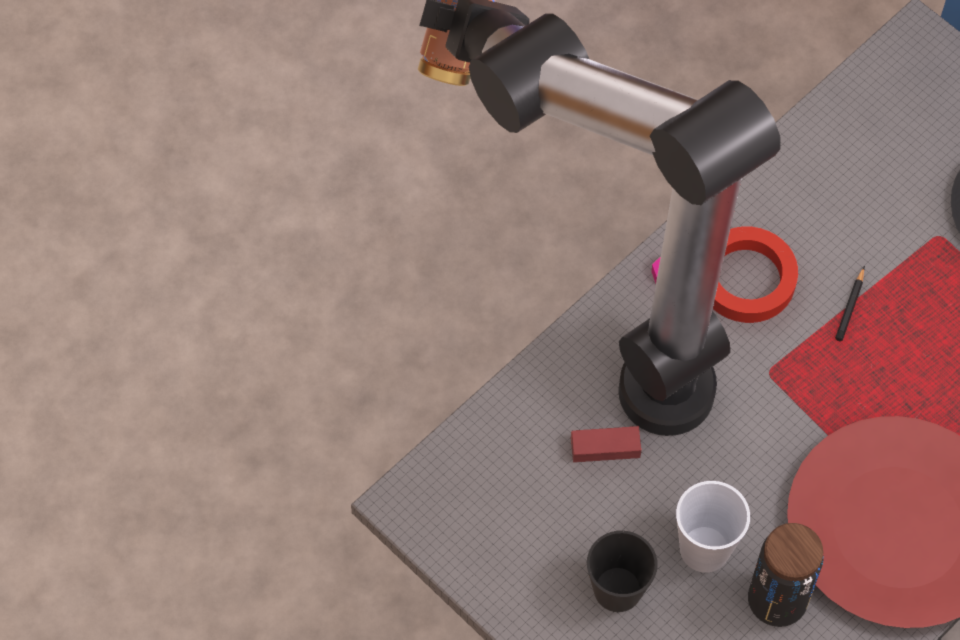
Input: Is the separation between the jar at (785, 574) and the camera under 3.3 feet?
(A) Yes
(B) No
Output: (B) No
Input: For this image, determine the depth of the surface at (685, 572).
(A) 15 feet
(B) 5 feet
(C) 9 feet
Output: (C) 9 feet
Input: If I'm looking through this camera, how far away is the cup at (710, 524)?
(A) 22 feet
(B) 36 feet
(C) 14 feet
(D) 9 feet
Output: (D) 9 feet
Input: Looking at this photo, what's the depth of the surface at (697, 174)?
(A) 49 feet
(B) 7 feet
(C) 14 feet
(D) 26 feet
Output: (B) 7 feet
